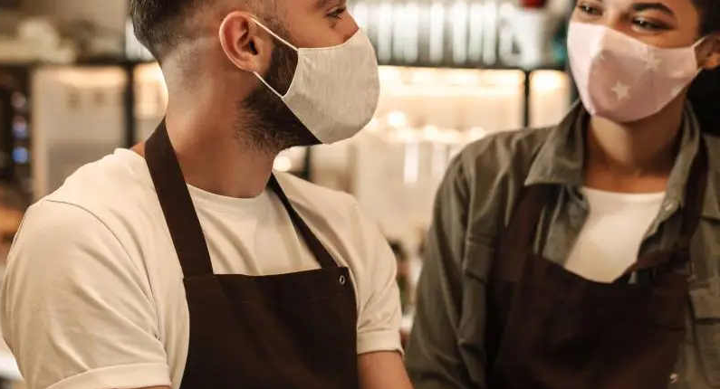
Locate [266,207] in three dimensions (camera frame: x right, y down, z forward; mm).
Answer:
(-126, 18, 2017)

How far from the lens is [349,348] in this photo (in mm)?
2011

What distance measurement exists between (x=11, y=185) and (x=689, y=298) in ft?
9.76

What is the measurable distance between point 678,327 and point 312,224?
2.02 feet

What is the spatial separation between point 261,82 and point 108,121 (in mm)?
3082

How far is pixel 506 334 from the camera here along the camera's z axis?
7.66 feet

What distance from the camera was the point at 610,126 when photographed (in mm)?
2444

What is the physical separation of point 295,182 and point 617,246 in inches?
21.8

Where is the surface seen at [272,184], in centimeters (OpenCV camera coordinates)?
(-12, -1, 204)

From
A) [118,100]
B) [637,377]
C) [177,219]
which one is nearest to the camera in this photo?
[177,219]

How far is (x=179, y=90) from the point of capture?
1.95 meters

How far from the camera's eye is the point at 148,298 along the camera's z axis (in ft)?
5.89

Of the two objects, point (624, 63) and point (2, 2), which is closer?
point (624, 63)

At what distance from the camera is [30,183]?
4.74 meters

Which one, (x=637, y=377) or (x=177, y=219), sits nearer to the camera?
(x=177, y=219)

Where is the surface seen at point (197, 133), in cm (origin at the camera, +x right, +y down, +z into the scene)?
(-21, -8, 193)

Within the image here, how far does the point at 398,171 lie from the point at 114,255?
2743 mm

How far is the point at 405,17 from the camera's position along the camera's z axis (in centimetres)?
413

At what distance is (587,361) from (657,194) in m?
0.29

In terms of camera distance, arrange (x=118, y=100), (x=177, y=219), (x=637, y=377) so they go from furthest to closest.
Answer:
(x=118, y=100) > (x=637, y=377) > (x=177, y=219)

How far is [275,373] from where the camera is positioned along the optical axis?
1.90 meters

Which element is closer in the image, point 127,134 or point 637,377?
point 637,377

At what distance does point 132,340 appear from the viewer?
1729 millimetres
